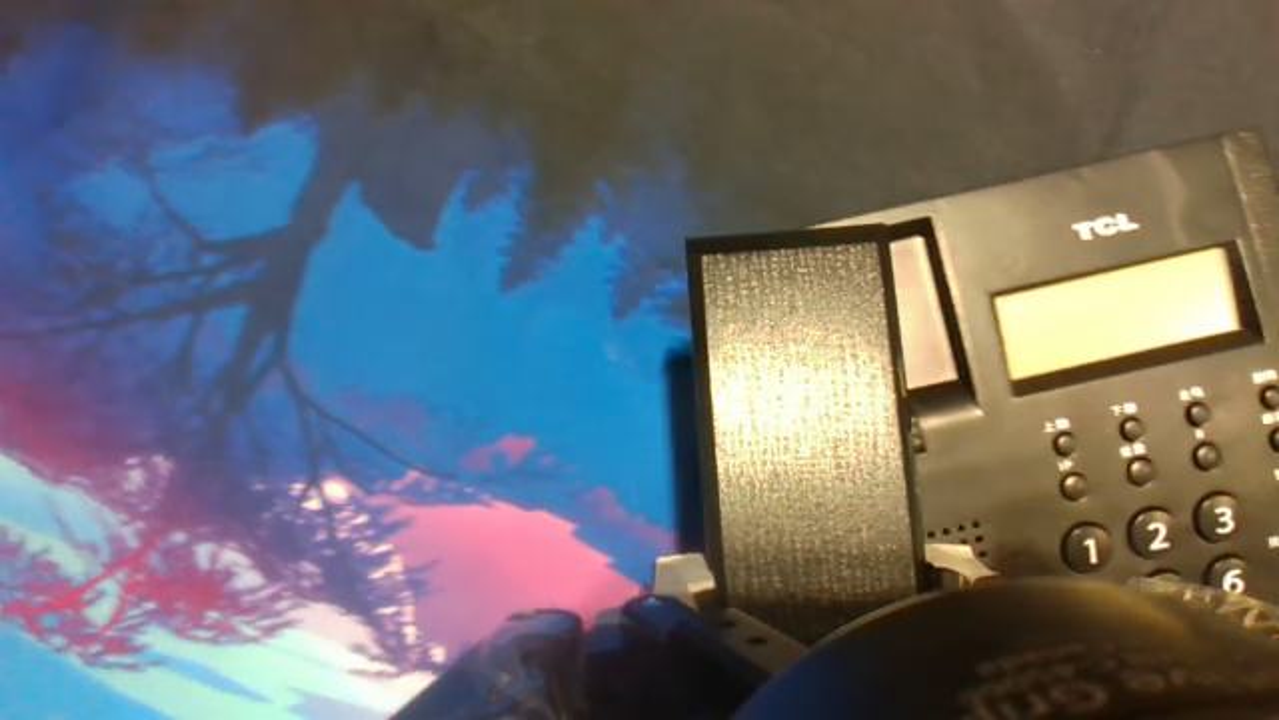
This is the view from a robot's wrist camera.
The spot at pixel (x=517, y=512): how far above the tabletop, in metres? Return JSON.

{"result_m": 0.000}

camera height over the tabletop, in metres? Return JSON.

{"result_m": 0.293}

